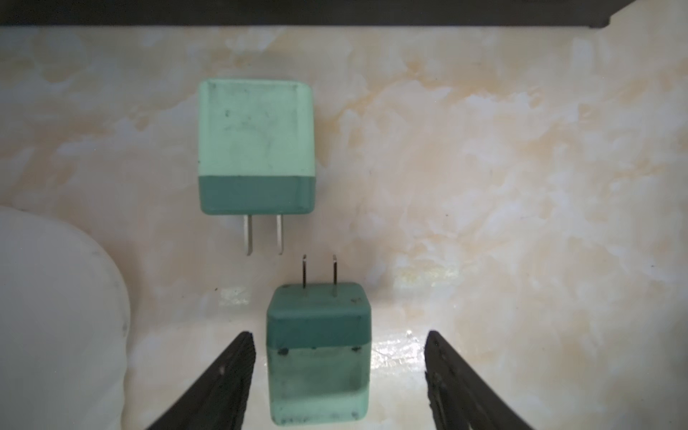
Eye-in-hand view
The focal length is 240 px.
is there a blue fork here no
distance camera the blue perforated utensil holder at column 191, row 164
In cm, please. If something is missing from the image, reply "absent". absent
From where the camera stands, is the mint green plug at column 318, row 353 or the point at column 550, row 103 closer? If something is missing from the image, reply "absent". It's the mint green plug at column 318, row 353.
